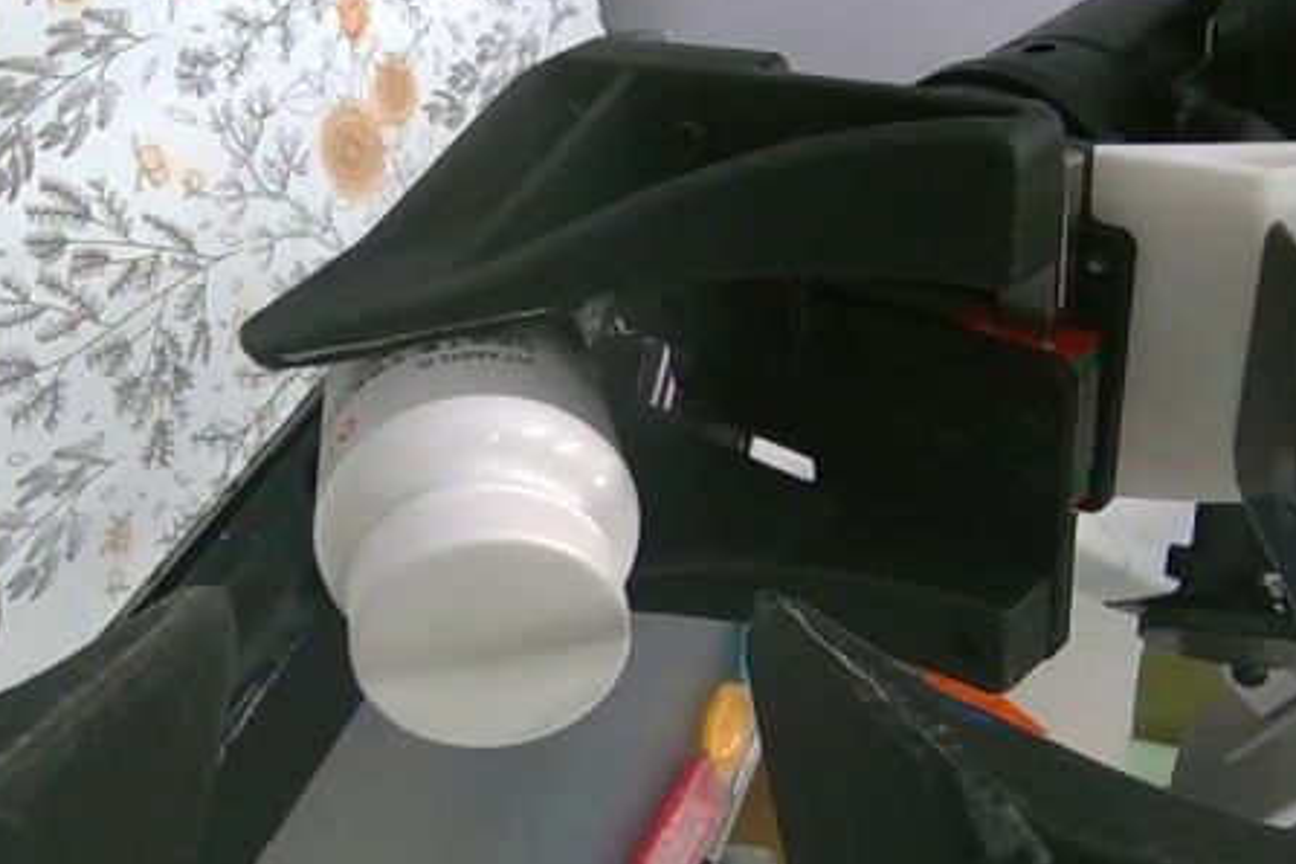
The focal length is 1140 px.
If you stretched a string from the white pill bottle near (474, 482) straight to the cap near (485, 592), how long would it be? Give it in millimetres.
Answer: 16 millimetres
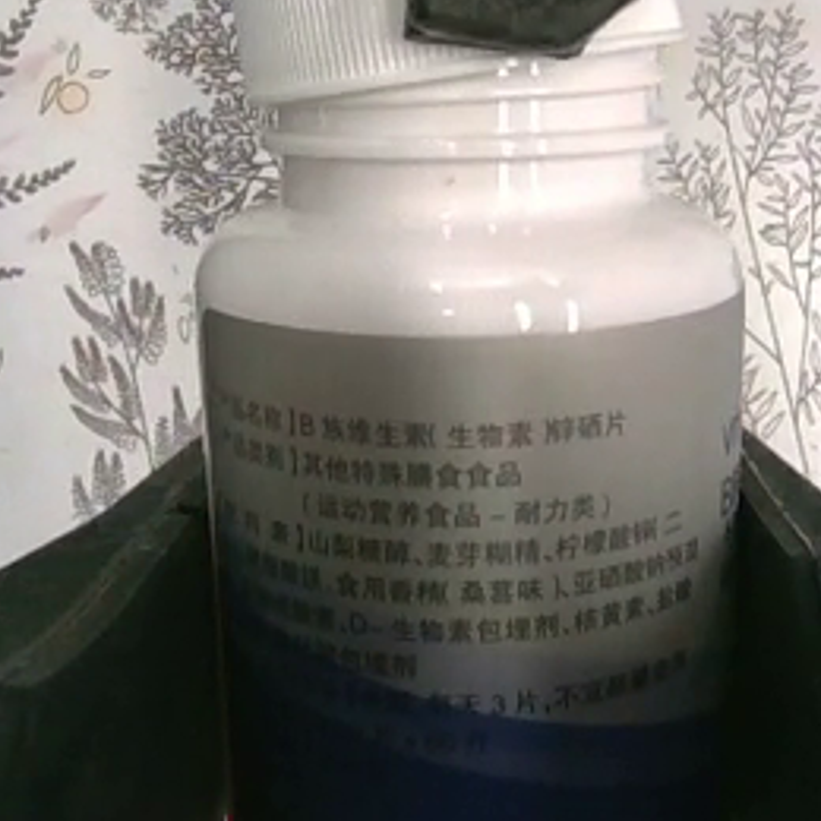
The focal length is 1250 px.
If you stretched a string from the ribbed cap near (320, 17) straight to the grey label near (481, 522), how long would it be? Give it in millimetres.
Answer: 41 millimetres
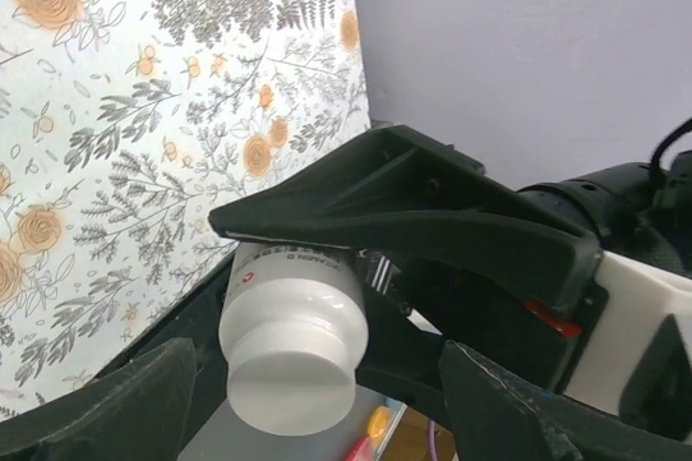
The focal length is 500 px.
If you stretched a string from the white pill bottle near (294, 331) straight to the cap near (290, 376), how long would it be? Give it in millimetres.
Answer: 13 millimetres
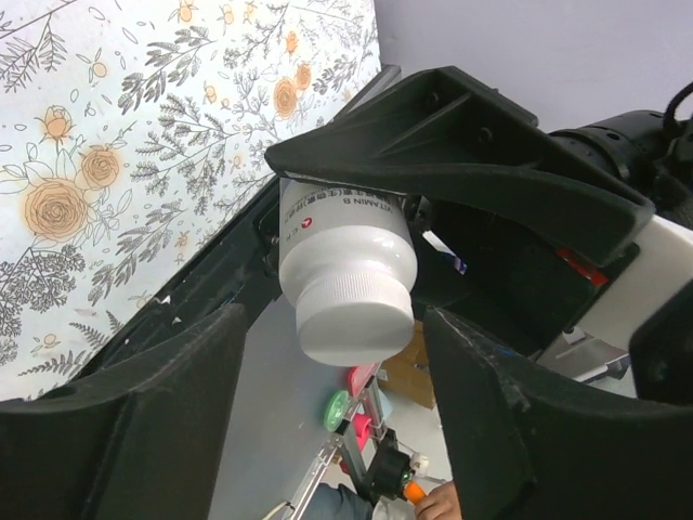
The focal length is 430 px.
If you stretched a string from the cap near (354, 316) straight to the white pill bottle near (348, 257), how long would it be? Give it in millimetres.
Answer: 19 millimetres
